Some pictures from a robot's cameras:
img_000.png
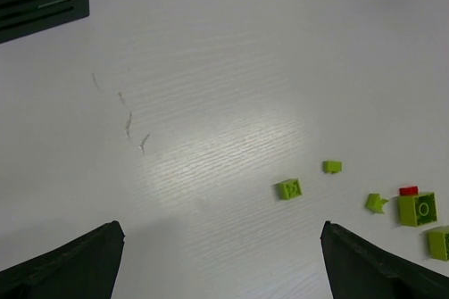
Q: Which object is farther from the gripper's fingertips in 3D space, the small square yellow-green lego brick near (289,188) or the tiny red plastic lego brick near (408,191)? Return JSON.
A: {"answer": "tiny red plastic lego brick"}
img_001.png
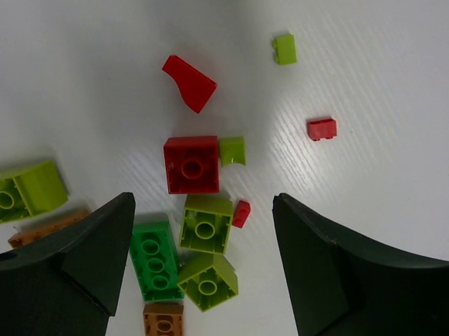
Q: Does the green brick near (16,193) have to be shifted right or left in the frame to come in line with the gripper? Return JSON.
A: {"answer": "right"}
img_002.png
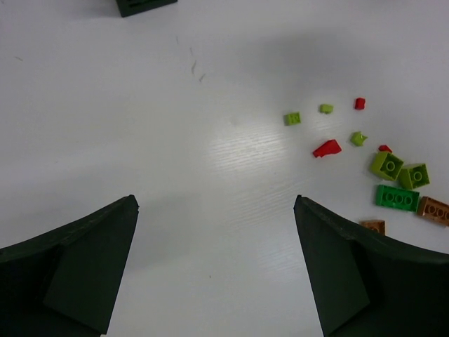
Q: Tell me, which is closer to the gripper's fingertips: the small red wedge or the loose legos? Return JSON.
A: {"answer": "small red wedge"}
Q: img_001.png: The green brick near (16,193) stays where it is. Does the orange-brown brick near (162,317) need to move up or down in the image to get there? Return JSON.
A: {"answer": "up"}
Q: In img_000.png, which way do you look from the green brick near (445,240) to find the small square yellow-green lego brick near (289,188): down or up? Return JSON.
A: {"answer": "up"}
